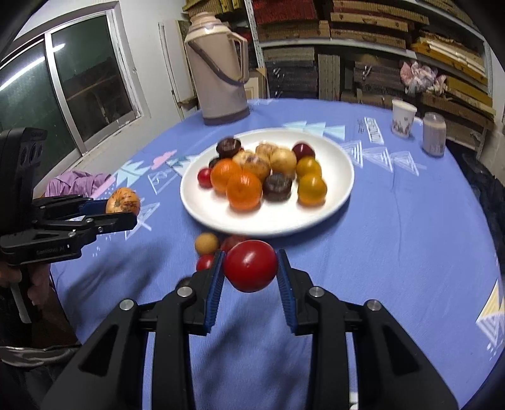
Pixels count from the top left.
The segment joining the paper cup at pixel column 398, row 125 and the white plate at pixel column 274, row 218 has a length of 42.9 centimetres.
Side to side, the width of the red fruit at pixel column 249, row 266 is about 3.2 centimetres.
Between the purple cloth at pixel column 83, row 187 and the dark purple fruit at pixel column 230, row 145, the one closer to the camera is the dark purple fruit.
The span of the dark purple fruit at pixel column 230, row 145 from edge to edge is 4.2 centimetres.
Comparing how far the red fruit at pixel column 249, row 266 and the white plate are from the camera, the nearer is the red fruit.
